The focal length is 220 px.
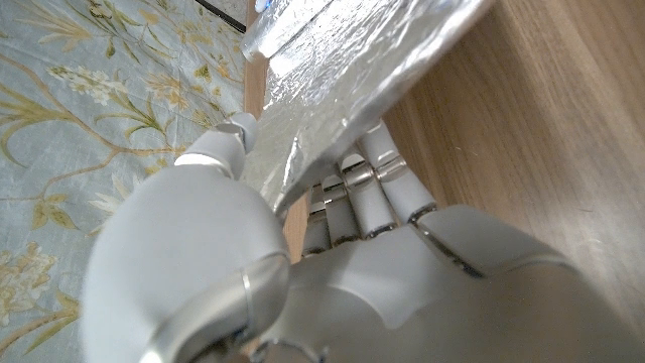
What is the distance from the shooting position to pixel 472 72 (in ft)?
0.882

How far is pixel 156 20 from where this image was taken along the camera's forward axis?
1.960 feet

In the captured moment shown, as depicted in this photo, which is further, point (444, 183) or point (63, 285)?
point (63, 285)

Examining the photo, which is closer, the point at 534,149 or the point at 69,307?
the point at 534,149

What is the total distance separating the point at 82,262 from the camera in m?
0.324

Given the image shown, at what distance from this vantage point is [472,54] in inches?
10.72

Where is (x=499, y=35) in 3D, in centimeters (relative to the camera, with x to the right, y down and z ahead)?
(20.7, -15.9, 25.6)

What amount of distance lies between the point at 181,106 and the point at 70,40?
0.663 ft

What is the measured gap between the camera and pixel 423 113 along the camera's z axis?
0.984 ft

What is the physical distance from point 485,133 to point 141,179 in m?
0.550

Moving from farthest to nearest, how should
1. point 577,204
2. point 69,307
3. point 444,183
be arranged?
point 69,307 → point 444,183 → point 577,204

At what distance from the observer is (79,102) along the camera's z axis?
15.72 inches

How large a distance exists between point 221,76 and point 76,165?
0.439 m

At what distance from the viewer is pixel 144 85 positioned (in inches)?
19.94

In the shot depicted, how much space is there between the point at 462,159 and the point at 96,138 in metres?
0.576

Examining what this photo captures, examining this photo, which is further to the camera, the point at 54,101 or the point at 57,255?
the point at 54,101

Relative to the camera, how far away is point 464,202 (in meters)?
0.250

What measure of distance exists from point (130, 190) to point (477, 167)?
0.538 metres

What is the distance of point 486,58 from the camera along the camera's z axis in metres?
0.261

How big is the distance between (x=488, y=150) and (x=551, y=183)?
5.8 cm

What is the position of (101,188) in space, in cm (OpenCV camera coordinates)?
(-36.1, 0.2, 37.4)

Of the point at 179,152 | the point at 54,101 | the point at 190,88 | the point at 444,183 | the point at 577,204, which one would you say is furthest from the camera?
the point at 190,88

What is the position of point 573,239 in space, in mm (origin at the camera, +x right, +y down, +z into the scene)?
(216, 41, 189)
